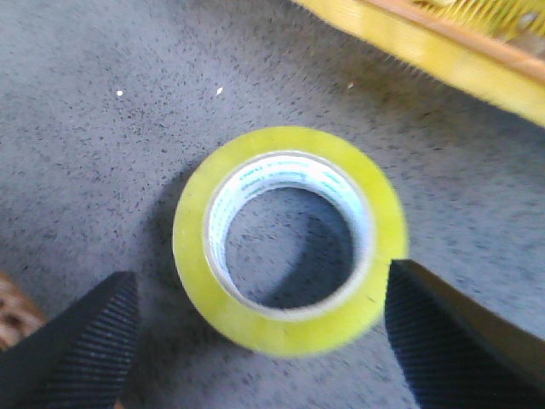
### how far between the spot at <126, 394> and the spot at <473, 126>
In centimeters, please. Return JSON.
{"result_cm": 25.7}

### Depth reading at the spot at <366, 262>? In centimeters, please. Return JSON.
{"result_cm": 20.2}

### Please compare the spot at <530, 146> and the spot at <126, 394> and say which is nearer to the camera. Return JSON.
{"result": "spot at <126, 394>"}

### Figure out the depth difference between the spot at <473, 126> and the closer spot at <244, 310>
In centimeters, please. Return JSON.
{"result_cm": 7.3}

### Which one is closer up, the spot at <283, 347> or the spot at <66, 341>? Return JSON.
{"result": "spot at <66, 341>"}

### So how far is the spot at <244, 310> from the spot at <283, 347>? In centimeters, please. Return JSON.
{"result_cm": 2.4}

